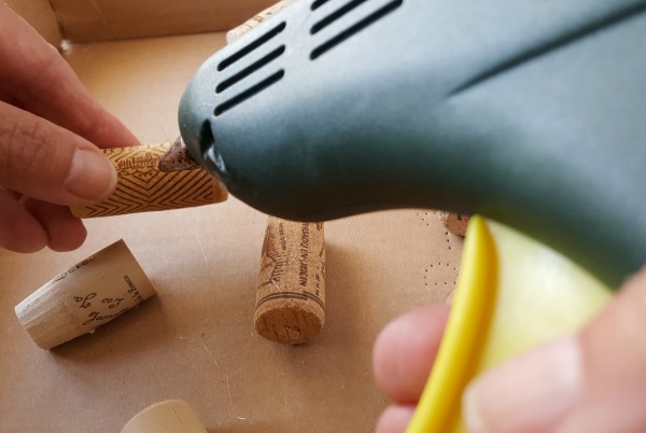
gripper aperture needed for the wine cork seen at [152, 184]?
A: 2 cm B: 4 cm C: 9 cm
A: 2 cm

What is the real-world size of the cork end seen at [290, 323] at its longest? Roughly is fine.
2 cm

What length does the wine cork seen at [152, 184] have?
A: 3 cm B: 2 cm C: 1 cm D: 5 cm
D: 5 cm

